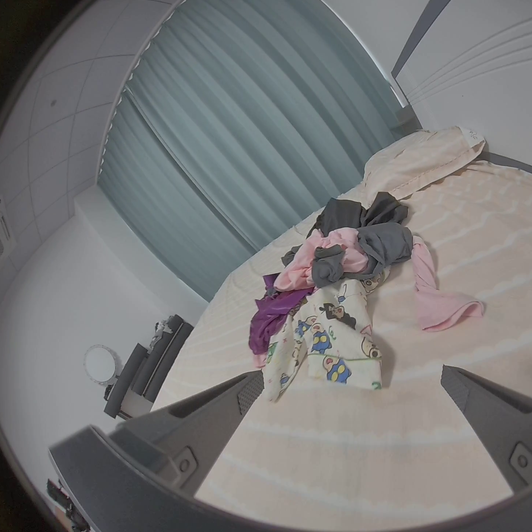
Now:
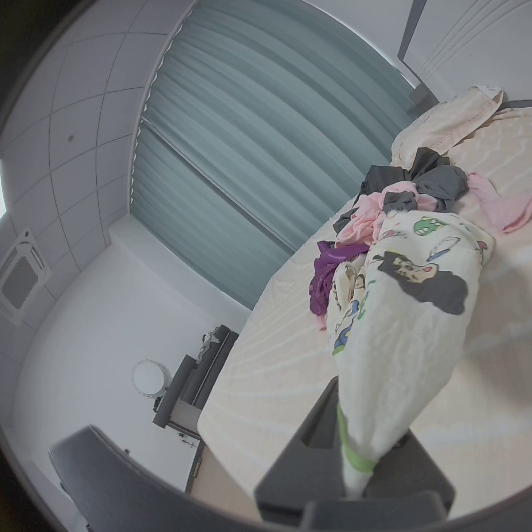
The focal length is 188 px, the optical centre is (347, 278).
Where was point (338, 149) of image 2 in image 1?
[313, 156]
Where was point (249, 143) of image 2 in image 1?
[225, 133]
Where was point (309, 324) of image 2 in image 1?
[248, 355]
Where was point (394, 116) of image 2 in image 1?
[377, 131]
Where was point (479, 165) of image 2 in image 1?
[433, 227]
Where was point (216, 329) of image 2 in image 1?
[170, 318]
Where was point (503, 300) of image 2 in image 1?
[394, 406]
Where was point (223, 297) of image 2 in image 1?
[180, 285]
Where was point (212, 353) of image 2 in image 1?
[163, 343]
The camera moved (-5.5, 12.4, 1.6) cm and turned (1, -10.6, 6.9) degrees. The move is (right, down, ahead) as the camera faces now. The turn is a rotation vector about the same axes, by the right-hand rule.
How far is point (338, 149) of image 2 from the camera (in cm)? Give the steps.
Match in image 1: (313, 156)
Lens distortion: too large to triangulate
Depth ≈ 126.8 cm
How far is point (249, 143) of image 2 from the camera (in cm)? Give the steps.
Match in image 1: (225, 133)
Lens distortion: too large to triangulate
Depth ≈ 126.4 cm
